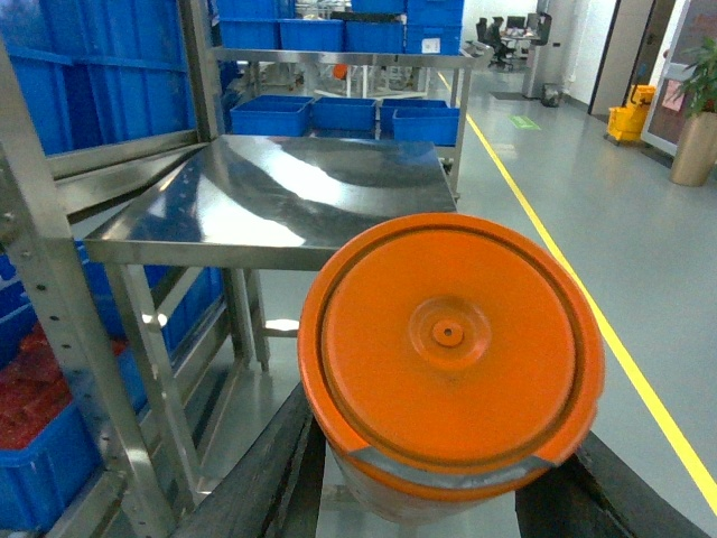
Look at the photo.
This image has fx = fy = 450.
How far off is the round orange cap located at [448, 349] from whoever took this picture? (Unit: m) 0.066
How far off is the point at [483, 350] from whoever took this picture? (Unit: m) 0.065
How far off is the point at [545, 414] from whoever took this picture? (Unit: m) 0.062
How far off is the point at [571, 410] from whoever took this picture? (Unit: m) 0.065
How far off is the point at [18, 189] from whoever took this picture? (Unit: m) 0.505
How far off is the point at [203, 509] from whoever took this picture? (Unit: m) 0.064
